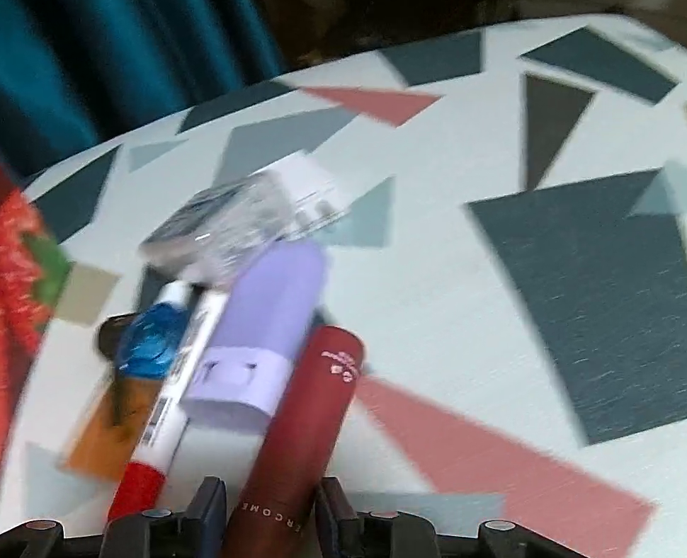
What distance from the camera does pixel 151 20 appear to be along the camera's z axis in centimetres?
52.0

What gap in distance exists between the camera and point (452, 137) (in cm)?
32.9

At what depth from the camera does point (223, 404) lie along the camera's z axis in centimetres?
18.5

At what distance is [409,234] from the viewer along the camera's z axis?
27.0 cm

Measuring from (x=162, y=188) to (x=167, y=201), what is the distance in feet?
0.080

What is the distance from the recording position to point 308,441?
16.5cm

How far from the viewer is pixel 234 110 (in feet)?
1.494

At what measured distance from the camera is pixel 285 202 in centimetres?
24.8

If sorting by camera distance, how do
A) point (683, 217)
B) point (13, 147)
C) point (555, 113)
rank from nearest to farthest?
point (683, 217), point (555, 113), point (13, 147)

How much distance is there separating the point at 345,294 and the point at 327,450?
9.3cm

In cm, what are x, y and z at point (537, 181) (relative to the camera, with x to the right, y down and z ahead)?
(10.8, -5.6, 27.8)

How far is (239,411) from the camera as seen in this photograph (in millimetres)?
186

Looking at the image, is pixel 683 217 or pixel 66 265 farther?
pixel 66 265

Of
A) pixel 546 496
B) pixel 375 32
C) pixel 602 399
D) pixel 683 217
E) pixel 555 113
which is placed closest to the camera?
pixel 546 496

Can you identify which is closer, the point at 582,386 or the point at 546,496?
the point at 546,496

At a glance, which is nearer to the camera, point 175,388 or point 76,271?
point 175,388

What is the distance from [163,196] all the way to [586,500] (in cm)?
33.1

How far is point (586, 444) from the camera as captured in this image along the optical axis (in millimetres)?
167

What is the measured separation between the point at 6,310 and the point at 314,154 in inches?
8.63

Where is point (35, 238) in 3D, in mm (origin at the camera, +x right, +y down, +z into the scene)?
(-194, -32, 298)

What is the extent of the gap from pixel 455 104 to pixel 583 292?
0.197m

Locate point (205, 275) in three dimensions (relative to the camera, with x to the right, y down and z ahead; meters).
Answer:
(-0.064, -0.002, 0.240)

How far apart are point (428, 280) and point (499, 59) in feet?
0.875
